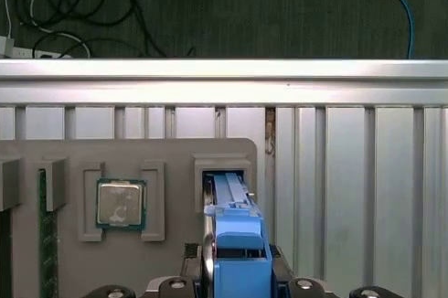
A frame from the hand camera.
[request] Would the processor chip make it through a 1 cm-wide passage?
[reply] No.
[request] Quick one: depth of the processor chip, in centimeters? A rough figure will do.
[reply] 27
